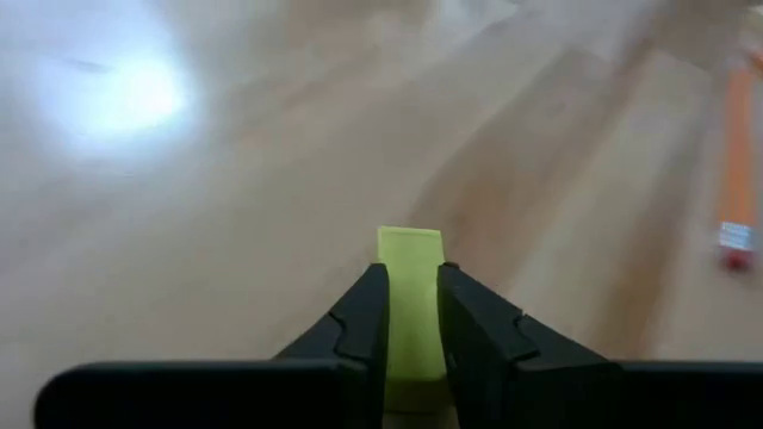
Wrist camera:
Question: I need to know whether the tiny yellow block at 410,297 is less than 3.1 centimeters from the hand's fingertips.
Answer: yes

